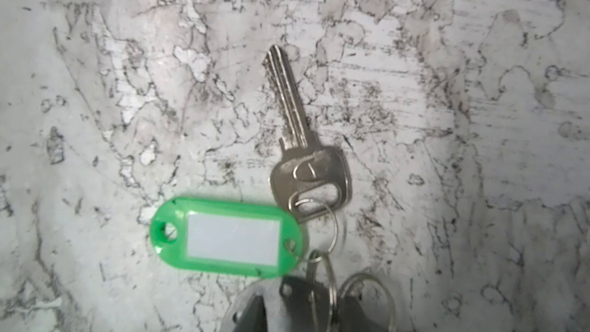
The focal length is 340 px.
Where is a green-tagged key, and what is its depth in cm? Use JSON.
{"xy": [230, 236], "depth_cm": 10.9}
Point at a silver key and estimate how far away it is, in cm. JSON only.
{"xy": [311, 166], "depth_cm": 11.1}
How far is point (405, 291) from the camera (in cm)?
11.4
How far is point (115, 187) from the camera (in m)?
0.112
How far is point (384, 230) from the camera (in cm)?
11.3
